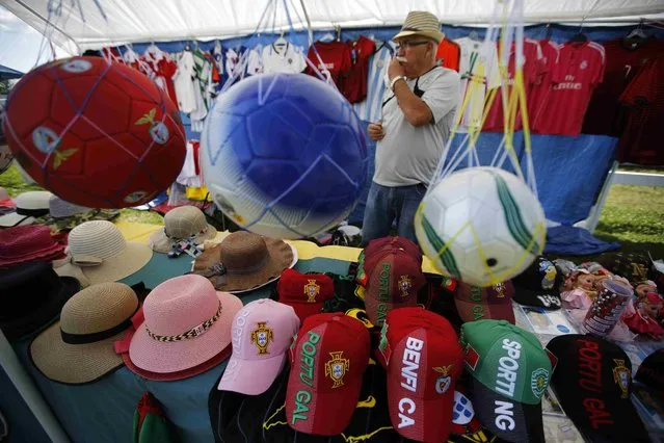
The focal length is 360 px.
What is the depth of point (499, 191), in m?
0.503
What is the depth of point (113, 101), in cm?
59.8
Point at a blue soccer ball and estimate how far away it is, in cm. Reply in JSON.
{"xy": [284, 155], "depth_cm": 51.6}
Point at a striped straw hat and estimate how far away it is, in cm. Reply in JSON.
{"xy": [85, 335], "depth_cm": 91.1}
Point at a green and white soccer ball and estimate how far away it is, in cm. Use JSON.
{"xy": [481, 226], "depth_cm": 50.4}
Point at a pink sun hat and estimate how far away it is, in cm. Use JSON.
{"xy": [183, 324], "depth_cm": 90.0}
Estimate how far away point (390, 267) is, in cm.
96.0
